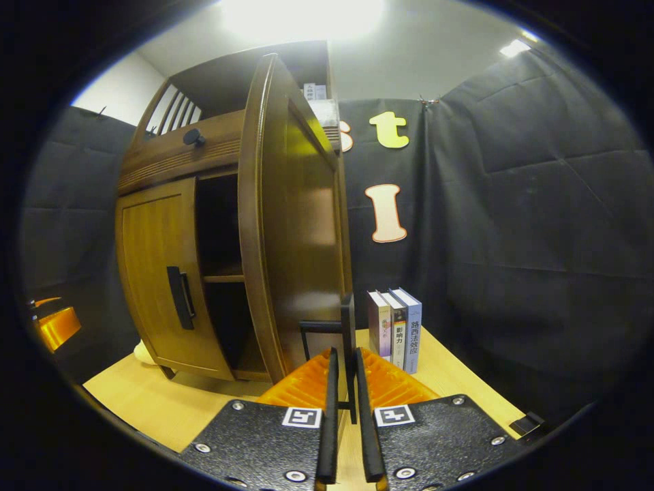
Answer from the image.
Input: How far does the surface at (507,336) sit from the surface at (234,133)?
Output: Roughly 98.3 cm
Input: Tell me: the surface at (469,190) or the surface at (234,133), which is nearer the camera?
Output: The surface at (234,133)
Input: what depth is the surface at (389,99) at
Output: Roughly 102.4 cm
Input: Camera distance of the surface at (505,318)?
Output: Roughly 49.8 cm
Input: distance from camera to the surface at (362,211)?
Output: Roughly 105.4 cm
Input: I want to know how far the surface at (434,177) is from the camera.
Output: Roughly 94.3 cm
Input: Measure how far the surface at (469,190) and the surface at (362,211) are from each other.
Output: Roughly 52.2 cm
